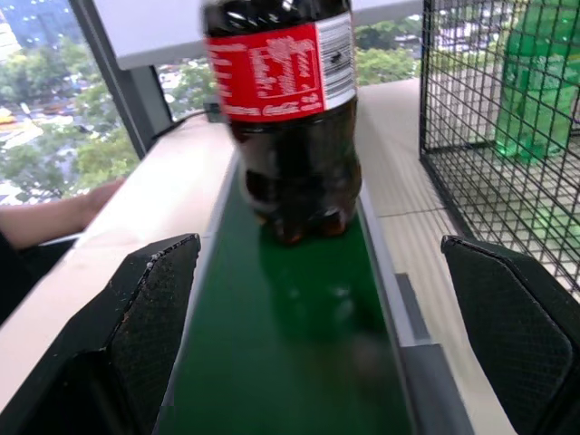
<question>How distant is pixel (x=393, y=207) from pixel (x=536, y=314) in cm? Roughly is fine.</question>
<answer>About 25 cm.</answer>
<question>Which of pixel (x=428, y=217) or pixel (x=536, y=314) is the shorter distance from the camera?</question>
<answer>Pixel (x=536, y=314) is in front.</answer>
<question>Which is the far one, pixel (x=545, y=408) or pixel (x=393, y=207)?</question>
<answer>Pixel (x=393, y=207) is further away.</answer>
